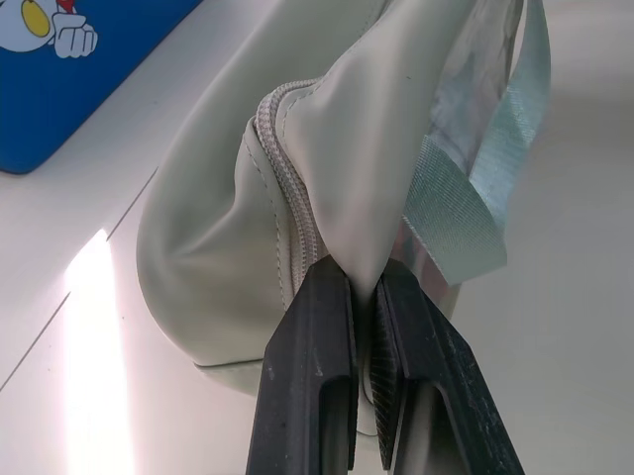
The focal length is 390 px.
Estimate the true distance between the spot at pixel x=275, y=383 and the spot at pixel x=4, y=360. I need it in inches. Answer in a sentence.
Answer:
The 3D distance between the spot at pixel x=275, y=383 and the spot at pixel x=4, y=360 comes to 11.1 inches.
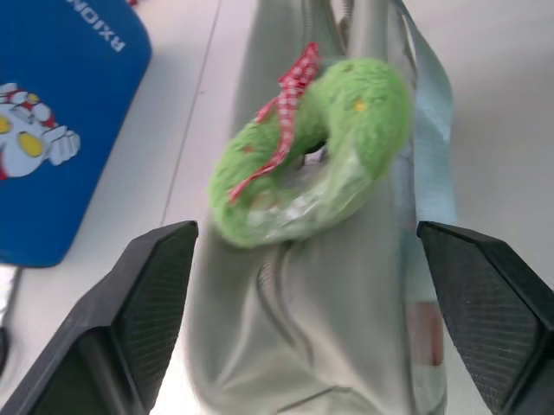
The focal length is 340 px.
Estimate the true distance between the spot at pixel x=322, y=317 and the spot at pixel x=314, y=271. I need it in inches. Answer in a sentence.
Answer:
The 3D distance between the spot at pixel x=322, y=317 and the spot at pixel x=314, y=271 comes to 0.5 inches.
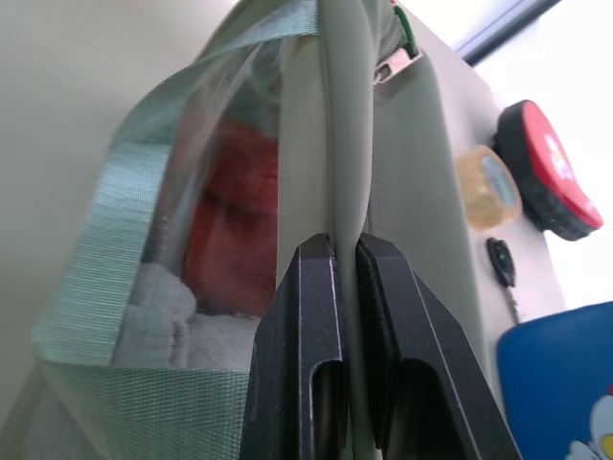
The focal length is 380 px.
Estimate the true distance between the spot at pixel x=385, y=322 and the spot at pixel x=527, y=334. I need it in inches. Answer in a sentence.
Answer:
The 3D distance between the spot at pixel x=385, y=322 and the spot at pixel x=527, y=334 comes to 15.1 inches.
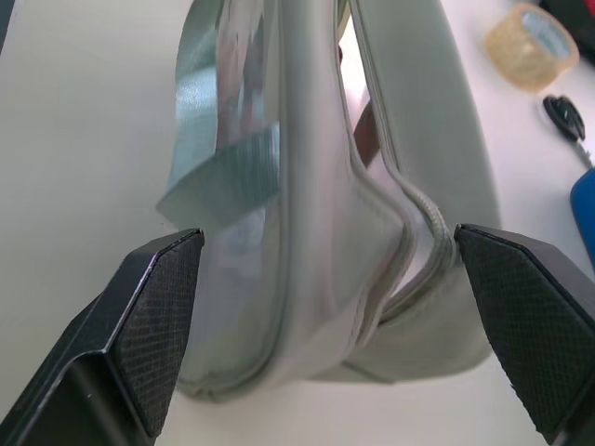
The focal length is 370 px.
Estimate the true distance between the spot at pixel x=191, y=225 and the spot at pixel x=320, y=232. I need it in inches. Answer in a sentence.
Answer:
The 3D distance between the spot at pixel x=191, y=225 and the spot at pixel x=320, y=232 comes to 2.5 inches.
